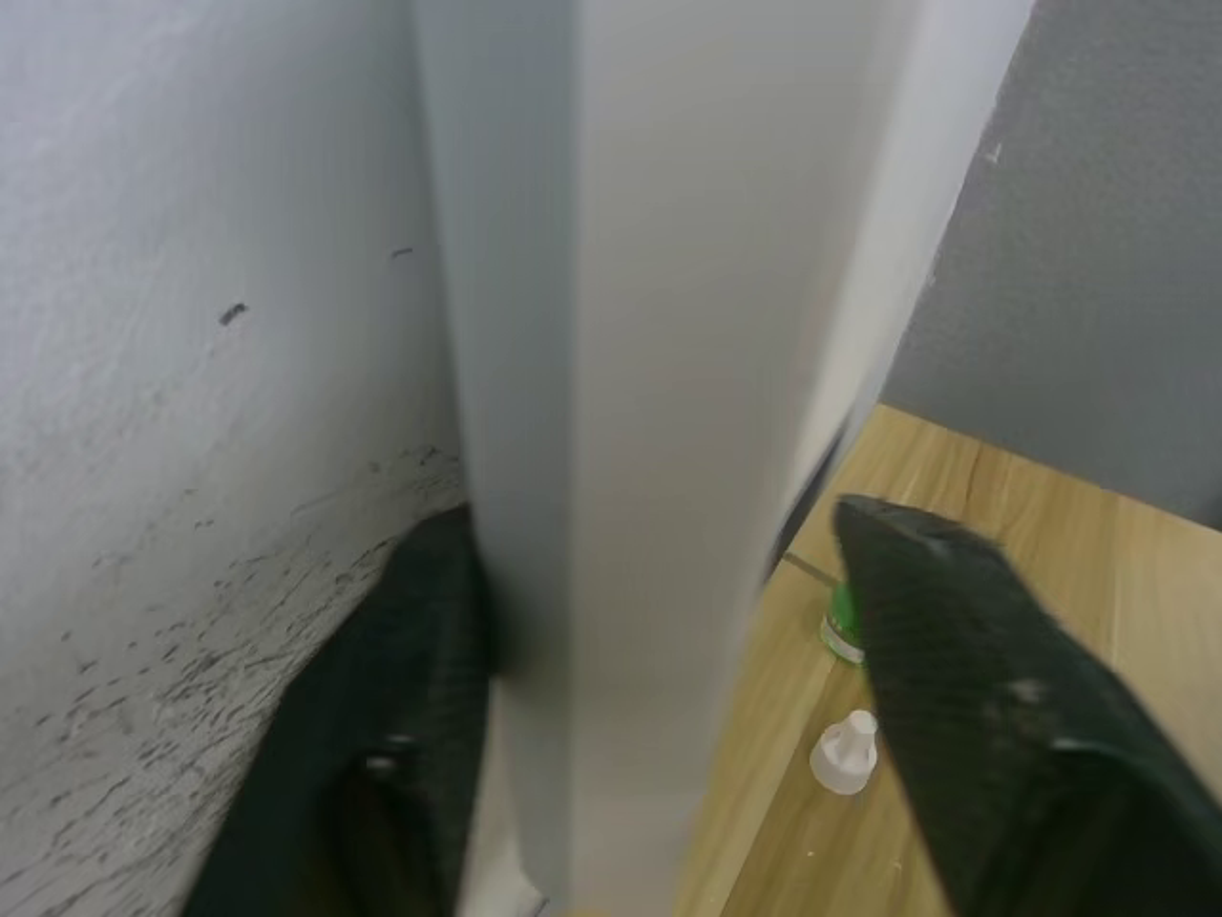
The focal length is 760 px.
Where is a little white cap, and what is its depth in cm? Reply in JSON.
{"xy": [846, 755], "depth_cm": 34.5}
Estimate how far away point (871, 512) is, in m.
0.087
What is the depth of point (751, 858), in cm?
32.1
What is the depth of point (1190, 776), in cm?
6.1
